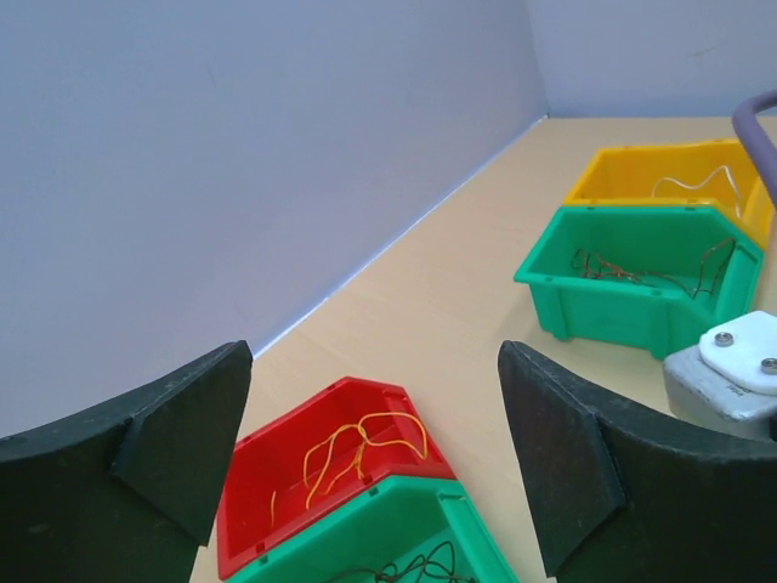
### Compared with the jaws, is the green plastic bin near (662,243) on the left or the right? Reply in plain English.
Aligning the TCP with the green plastic bin near (662,243) requires a shift to the right.

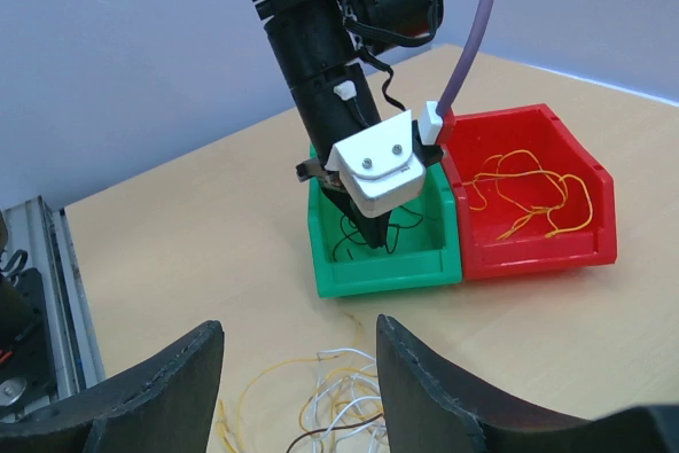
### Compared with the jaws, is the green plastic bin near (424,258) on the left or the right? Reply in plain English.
Aligning the TCP with the green plastic bin near (424,258) requires a shift to the right.

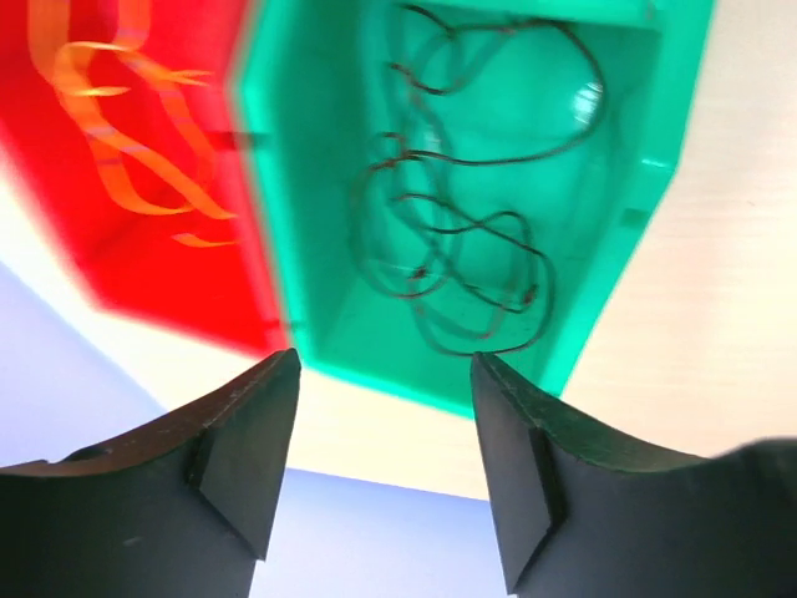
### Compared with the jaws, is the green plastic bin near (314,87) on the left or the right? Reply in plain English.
Aligning the TCP with the green plastic bin near (314,87) requires a shift to the left.

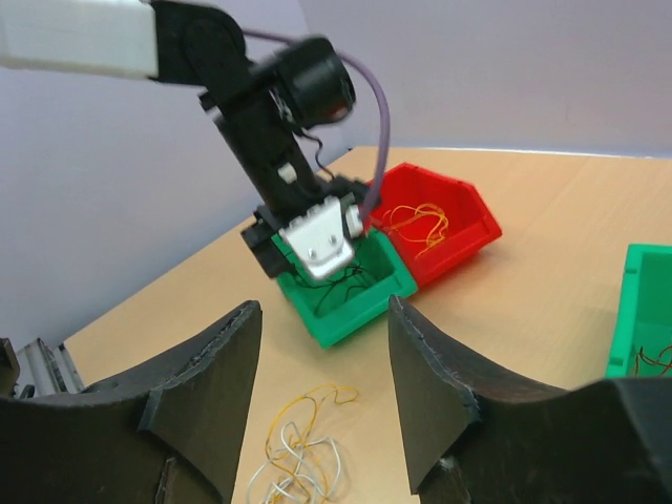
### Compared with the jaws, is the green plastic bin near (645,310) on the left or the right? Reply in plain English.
Aligning the TCP with the green plastic bin near (645,310) requires a shift to the right.

